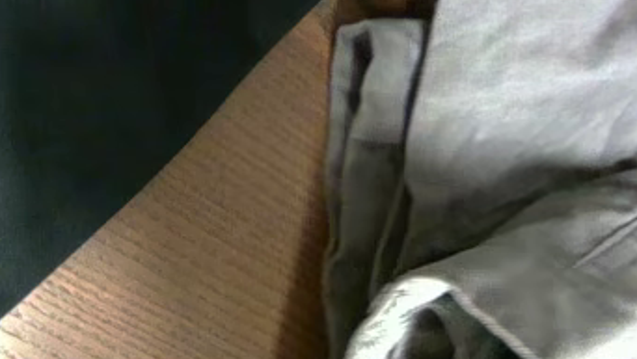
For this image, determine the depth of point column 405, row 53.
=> From where the picture was taken, point column 405, row 53 is about 21.2 centimetres away.
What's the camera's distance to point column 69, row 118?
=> Looking through the camera, point column 69, row 118 is about 15.9 centimetres away.
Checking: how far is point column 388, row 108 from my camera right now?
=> The camera is separated from point column 388, row 108 by 21.3 centimetres.
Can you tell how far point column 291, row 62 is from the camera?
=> The camera sees point column 291, row 62 at a depth of 19.8 centimetres.
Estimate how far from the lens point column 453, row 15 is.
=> Point column 453, row 15 appears at a camera distance of 21.8 centimetres.
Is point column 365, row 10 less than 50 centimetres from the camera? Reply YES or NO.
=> YES
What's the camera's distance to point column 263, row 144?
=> The picture puts point column 263, row 144 at a depth of 19.7 centimetres.
